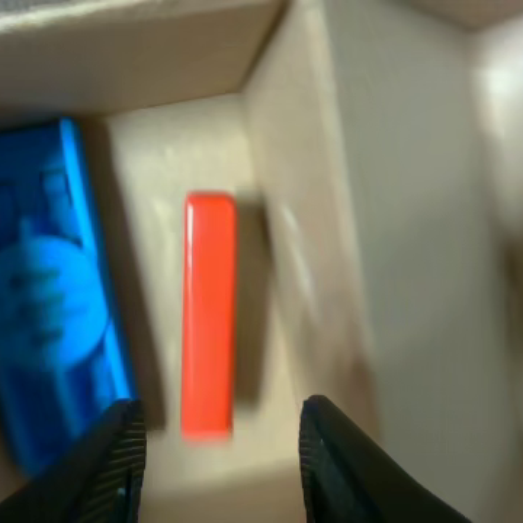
the box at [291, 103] lateral side relative to the gripper: Right
forward TCP travel left to the blue whiteboard duster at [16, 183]: 0.118 metres
left or right from the gripper to the blue whiteboard duster: Left
gripper line to the box, vertical (wrist cam): Up 0.055 metres
the box distance along gripper axis: 0.077 metres
